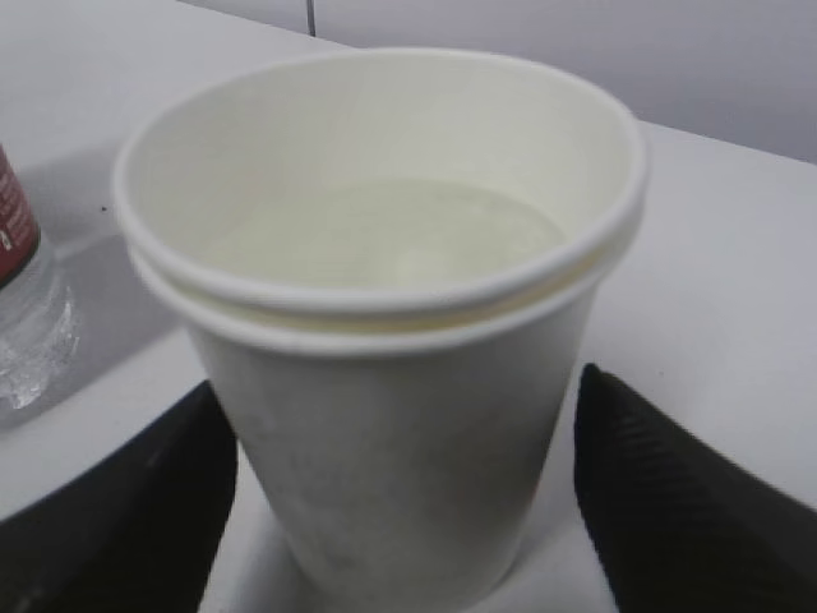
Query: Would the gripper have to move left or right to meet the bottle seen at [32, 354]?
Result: I'm going with left.
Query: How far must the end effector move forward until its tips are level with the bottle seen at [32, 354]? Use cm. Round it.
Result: Roughly 5 cm.
